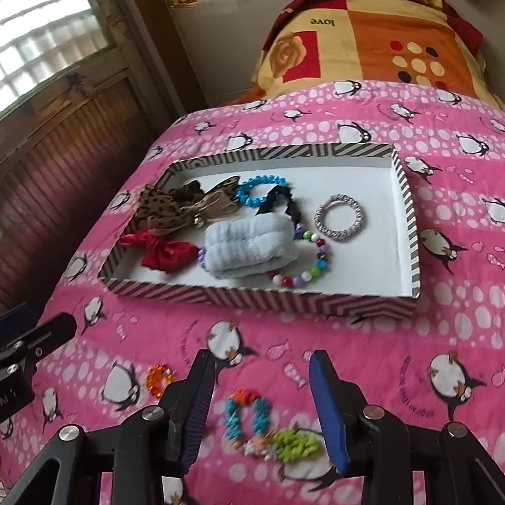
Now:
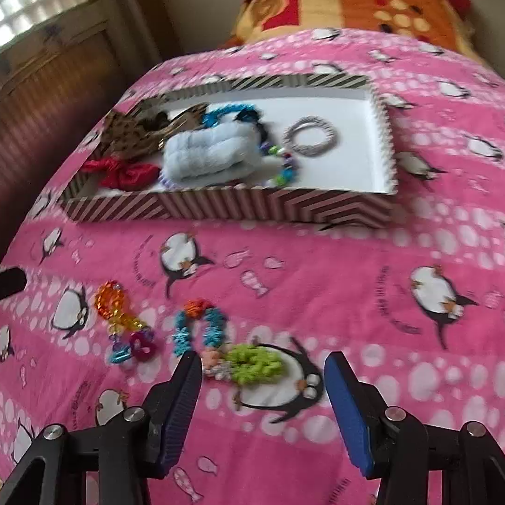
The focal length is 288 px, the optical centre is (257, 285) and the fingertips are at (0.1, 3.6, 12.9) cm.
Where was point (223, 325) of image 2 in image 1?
[268, 413]
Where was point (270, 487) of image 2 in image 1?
out of view
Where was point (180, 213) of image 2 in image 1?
[223, 302]
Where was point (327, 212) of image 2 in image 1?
[358, 309]
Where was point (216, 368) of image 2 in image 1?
[264, 452]
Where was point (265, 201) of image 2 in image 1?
[304, 300]
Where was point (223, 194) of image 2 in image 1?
[265, 294]
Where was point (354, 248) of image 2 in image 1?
[382, 341]
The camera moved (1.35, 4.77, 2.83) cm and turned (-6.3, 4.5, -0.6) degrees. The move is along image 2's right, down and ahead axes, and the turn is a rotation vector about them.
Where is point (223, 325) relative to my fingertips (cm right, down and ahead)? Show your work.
Same point in image 1: (268, 413)
Lens distortion: too large to triangulate
Depth by eye ≈ 18.6 cm
Right of the camera = (x − centre x) × depth ÷ focal length = (223 − 257) × 18.6 ÷ 288 = -2.2 cm
Down from the camera = (y − centre y) × depth ÷ focal length = (325 − 285) × 18.6 ÷ 288 = 2.6 cm
Offset = (right, down, depth) − fingertips = (-2.2, 2.6, 18.6) − (0.1, 3.6, 12.9) = (-2.3, -1.0, 5.7) cm
If I closed now, would that point be between the fingertips? no
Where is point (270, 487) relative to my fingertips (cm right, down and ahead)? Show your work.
Same point in image 1: out of view, so can't triangulate
Depth by eye ≈ 13.1 cm
Right of the camera ≈ 0.7 cm
Down from the camera ≈ 11.2 cm
Offset = (right, down, depth) − fingertips = (0.7, 11.2, 13.1) − (0.1, 3.6, 12.9) = (0.6, 7.6, 0.2) cm
If I closed now, would that point be between the fingertips? no
